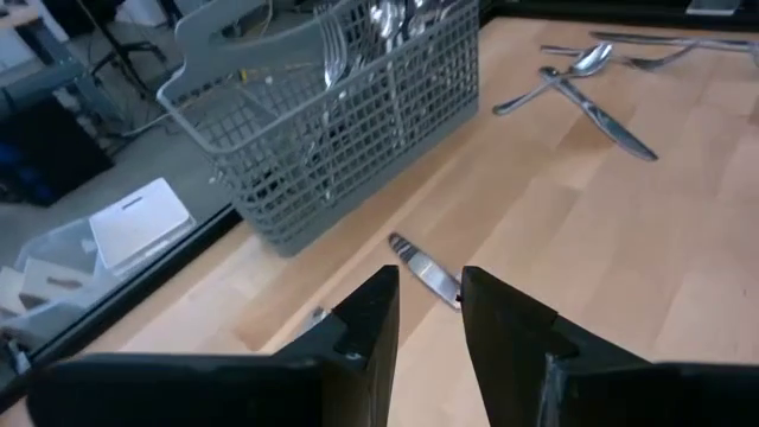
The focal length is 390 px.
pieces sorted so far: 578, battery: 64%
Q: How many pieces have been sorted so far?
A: So far, 578 pieces have been sorted.
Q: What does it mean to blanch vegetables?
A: Boil briefly, then cool in ice water
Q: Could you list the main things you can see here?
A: Cutlery, a grey basket, a wooden table, black gripper fingers, a clear bin
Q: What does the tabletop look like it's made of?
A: It looks like it's made of light-coloured wood.
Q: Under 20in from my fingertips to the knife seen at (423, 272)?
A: yep
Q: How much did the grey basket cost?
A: Can't tell from the photo
